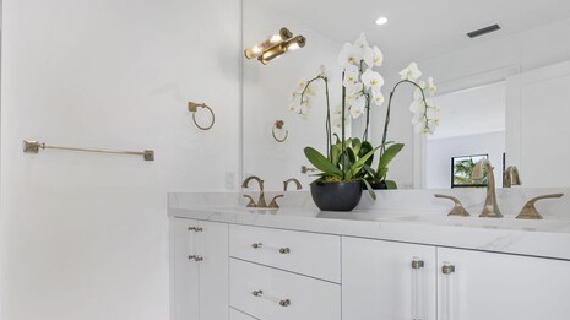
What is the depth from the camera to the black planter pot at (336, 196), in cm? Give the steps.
Edge pixels: (310, 192), (362, 191)
True span across the view ≈ 22.2 cm
Span in pixels = √((362 - 310)² + (192 - 191)²) = 52 px
Focal length ≈ 340 px
Distance = focal length · true span / span in pixels = 340 · 22.2 / 52 = 145.2 cm
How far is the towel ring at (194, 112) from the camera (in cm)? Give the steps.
Edge pixels: (201, 102), (201, 130)
True span across the view ≈ 17.3 cm
Span in pixels = 130 - 102 = 28 px
Distance = focal length · true span / span in pixels = 340 · 17.3 / 28 = 210.1 cm
